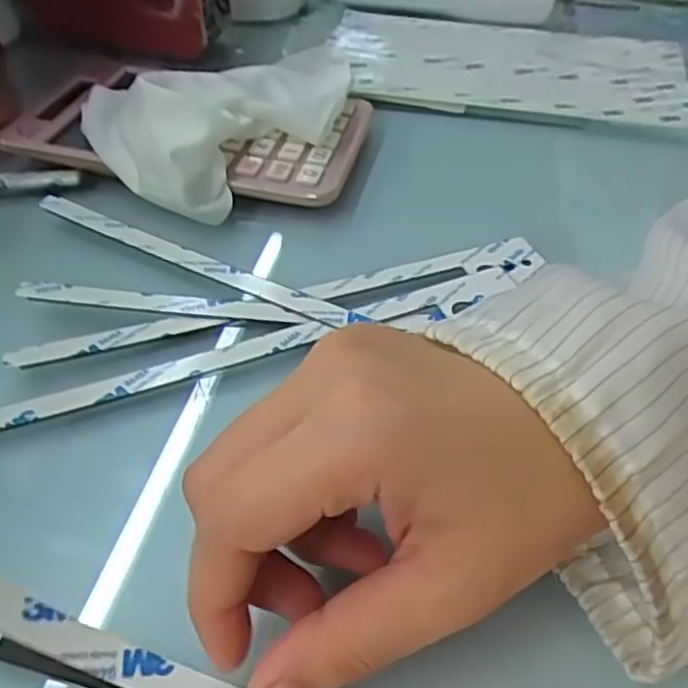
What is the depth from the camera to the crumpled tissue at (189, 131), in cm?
40.2
